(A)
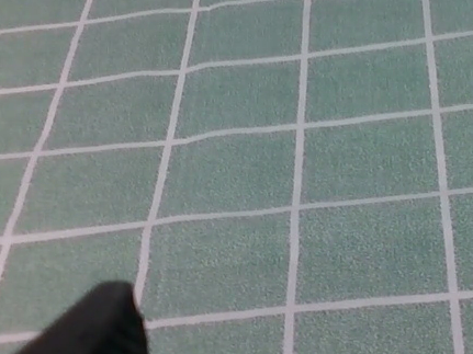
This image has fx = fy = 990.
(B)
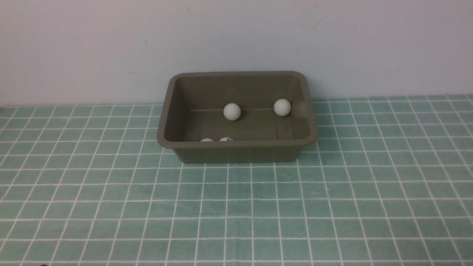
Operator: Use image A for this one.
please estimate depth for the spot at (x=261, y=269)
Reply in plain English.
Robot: About 0.316 meters from the camera.
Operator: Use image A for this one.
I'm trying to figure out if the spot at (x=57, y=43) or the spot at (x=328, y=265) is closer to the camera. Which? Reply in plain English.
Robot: The spot at (x=328, y=265), it seems.
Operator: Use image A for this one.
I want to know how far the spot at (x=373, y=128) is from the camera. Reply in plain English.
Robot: Estimated at 0.346 meters.
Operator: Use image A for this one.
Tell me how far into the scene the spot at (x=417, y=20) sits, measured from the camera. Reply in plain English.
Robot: That's 0.381 meters.
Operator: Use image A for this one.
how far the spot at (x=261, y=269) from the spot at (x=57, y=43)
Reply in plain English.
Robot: Around 0.158 meters, point to point.
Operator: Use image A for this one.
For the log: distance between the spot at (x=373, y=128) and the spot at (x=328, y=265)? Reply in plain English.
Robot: Best guess: 0.061 meters.
